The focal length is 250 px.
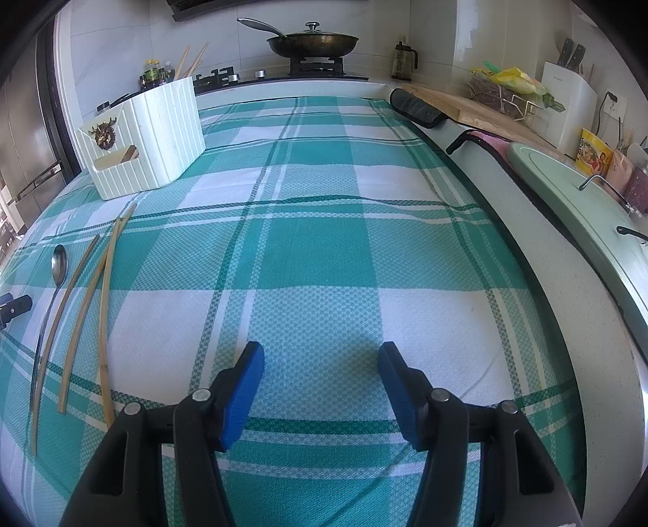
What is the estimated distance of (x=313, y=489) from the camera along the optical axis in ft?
0.262

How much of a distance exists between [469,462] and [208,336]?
0.154m

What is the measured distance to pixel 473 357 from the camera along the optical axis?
4.53 inches

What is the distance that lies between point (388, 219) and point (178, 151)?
26.3 centimetres

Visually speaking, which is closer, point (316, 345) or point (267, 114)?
point (316, 345)

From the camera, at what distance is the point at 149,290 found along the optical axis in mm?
148

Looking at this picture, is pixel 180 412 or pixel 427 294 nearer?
pixel 180 412

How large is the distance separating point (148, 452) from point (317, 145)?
13.34 inches

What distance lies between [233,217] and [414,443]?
0.199m

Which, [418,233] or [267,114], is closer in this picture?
[418,233]

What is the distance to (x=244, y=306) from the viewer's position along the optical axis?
142 millimetres

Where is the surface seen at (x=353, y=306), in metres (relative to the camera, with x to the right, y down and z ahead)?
(0.019, 0.015, 0.140)

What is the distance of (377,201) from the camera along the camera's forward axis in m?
0.206

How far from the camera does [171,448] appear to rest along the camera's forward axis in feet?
0.283

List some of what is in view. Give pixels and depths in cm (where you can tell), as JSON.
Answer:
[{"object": "spoon", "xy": [58, 259]}, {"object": "knife block", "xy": [567, 101]}, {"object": "wooden board", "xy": [465, 101]}, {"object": "lidded pan", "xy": [312, 42]}, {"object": "pale green sink cover", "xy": [567, 190]}, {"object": "holder", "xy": [161, 134], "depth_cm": 20.5}]

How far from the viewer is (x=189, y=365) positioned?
117 mm

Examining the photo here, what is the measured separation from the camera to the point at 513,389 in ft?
0.321

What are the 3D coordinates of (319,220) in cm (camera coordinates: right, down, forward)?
(0.0, -4.6, 19.0)
